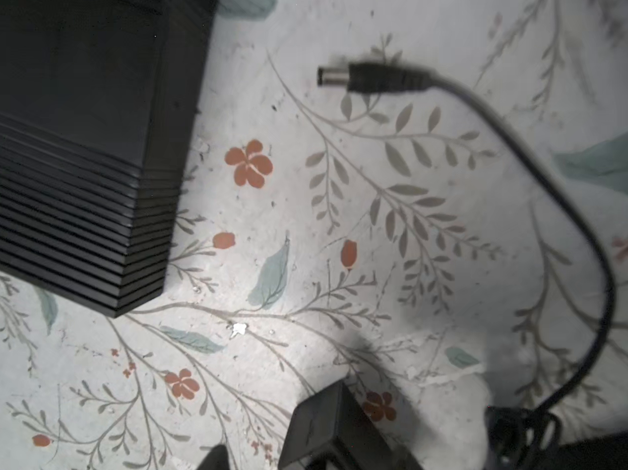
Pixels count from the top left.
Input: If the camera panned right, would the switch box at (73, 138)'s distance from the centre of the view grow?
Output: Yes
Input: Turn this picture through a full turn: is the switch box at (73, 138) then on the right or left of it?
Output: Left
